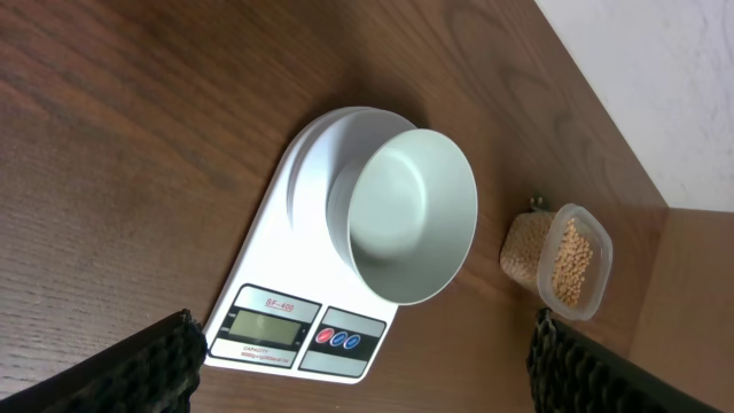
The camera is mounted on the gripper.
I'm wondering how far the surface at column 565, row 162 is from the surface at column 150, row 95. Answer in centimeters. 51.9 cm
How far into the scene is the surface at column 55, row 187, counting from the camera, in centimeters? 20.0 cm
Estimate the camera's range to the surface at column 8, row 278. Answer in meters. 0.194 m
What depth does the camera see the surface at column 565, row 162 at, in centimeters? 53.4 cm
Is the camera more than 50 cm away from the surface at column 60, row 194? no
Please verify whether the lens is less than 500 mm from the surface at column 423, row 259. yes
